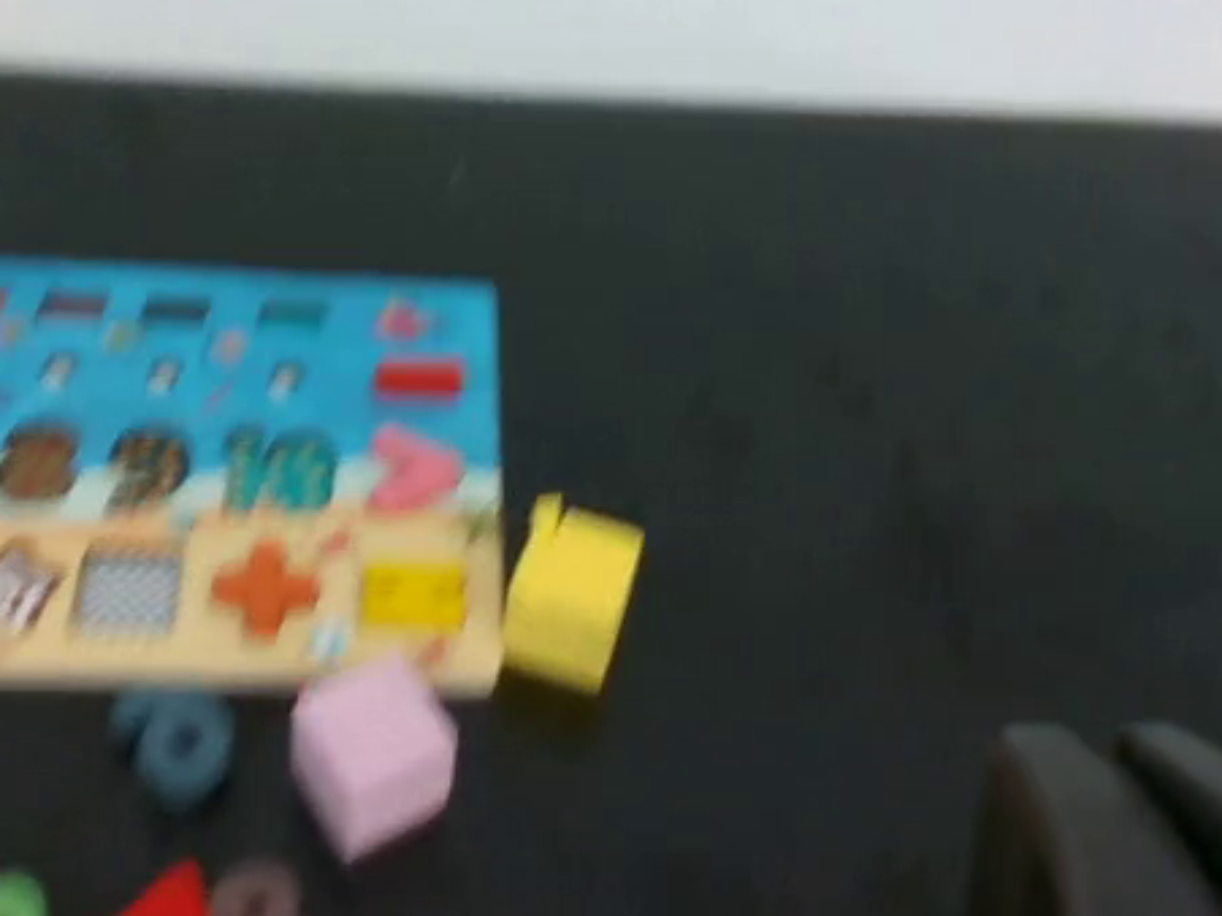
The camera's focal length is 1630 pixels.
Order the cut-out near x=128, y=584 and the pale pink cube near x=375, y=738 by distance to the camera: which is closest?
The pale pink cube.
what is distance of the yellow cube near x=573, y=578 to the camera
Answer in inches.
19.6 inches.
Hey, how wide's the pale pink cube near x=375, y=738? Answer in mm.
46 millimeters.
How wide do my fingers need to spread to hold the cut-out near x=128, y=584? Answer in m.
0.032 meters.
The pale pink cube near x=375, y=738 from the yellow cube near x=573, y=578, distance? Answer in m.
0.085 meters.
